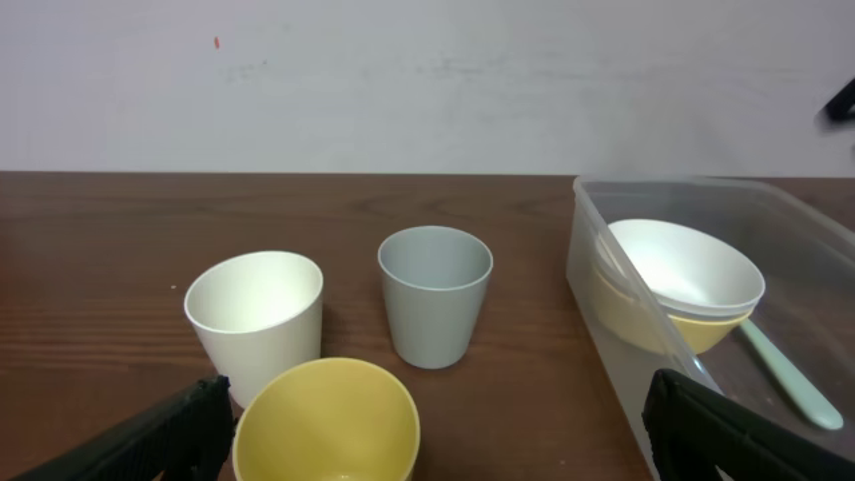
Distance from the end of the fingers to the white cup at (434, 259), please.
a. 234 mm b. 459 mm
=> a
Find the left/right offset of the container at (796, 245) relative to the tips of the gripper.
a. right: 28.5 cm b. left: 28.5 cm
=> a
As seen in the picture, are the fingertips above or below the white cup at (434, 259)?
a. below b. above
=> a
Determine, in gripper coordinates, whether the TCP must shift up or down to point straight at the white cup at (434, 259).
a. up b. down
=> b
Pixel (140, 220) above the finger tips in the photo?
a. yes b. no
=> a
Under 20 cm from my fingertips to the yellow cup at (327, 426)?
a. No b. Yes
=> b
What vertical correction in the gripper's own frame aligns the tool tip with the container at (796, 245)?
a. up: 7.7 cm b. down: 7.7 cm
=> b
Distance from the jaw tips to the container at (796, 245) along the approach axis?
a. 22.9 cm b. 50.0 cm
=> a
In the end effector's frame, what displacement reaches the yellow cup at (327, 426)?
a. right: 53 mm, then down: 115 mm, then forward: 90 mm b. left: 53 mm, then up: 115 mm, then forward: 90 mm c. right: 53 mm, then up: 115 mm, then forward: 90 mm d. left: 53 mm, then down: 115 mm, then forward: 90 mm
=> d
